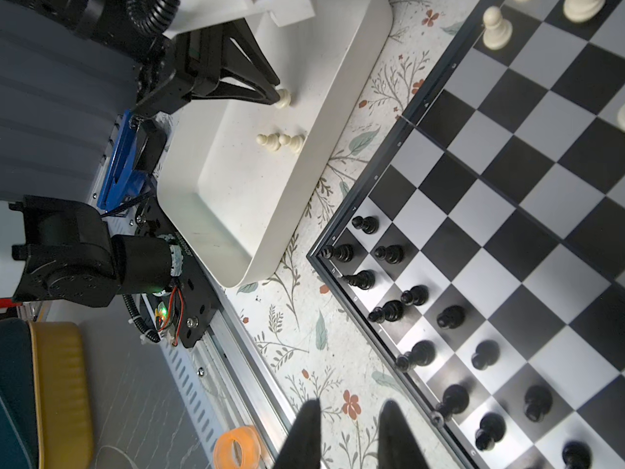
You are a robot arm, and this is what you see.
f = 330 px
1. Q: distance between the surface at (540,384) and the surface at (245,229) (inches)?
~11.0 inches
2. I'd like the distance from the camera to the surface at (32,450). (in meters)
~0.476 meters
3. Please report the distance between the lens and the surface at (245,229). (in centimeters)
~35.4 centimeters
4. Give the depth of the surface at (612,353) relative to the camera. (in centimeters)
~14.1 centimeters
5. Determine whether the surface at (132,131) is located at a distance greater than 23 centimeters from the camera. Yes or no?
Yes
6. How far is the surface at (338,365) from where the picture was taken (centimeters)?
~26.8 centimeters
